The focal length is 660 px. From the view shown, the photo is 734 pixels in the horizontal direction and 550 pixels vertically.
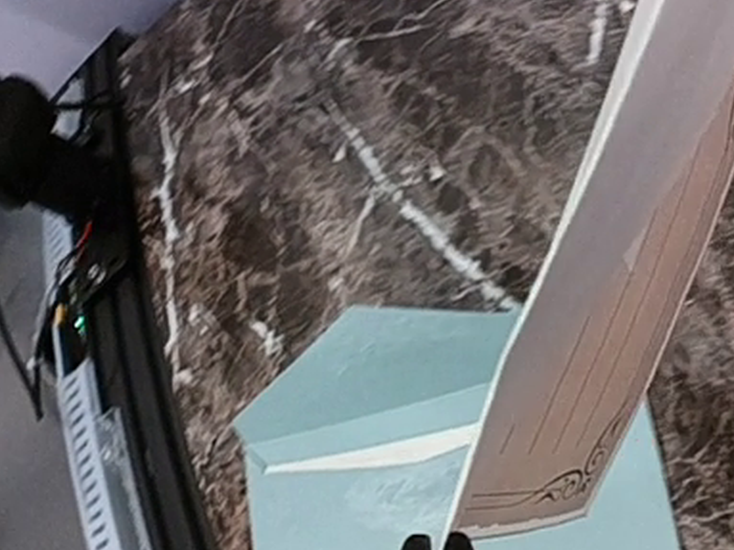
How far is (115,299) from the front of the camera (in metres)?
0.48

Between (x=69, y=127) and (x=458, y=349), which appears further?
(x=69, y=127)

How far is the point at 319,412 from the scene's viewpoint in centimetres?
33.4

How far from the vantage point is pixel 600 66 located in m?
0.31

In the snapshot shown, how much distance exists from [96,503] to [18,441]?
0.14m

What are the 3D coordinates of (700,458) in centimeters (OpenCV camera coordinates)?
(13.2, 7.7, 23.4)

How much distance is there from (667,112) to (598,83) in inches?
9.84

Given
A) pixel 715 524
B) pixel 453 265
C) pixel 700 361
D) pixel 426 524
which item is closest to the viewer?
pixel 715 524

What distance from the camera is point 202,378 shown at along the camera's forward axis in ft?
1.32

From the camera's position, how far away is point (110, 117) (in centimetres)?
56.1

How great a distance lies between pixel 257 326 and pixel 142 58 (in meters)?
0.34

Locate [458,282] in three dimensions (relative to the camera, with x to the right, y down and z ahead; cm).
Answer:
(4.5, 0.4, 32.1)

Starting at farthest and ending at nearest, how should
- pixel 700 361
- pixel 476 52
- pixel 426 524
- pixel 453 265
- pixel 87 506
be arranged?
pixel 87 506 → pixel 476 52 → pixel 453 265 → pixel 426 524 → pixel 700 361

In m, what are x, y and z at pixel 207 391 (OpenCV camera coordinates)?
(-0.099, 0.072, 0.395)

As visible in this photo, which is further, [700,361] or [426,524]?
[426,524]

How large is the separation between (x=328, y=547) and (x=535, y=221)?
193mm

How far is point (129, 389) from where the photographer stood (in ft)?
1.44

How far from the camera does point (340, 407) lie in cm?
32.7

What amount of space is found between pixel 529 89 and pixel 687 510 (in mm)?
223

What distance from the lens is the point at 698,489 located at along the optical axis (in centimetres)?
23.1

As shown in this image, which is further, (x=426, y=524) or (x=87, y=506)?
(x=87, y=506)

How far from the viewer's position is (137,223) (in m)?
0.49

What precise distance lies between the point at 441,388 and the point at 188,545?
0.19 meters
